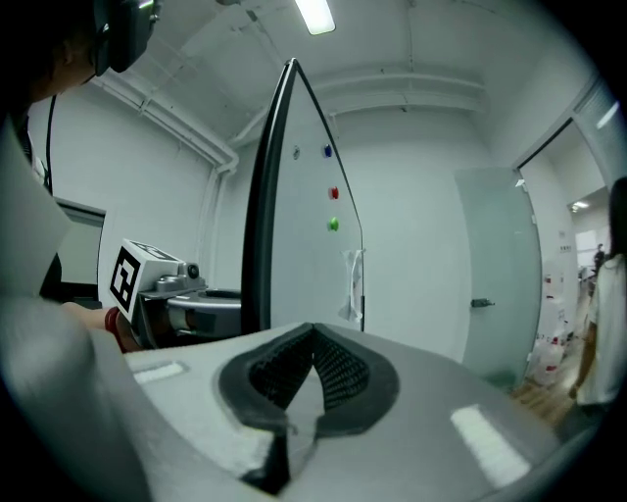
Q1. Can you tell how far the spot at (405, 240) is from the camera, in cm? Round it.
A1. 125 centimetres

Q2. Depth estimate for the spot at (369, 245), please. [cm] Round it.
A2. 135 centimetres

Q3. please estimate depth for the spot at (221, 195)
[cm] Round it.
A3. 187 centimetres

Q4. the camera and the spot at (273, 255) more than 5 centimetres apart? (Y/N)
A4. Y

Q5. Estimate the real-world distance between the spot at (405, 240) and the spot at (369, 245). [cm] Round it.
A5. 33 centimetres

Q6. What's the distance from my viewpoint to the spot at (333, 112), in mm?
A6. 1290 millimetres

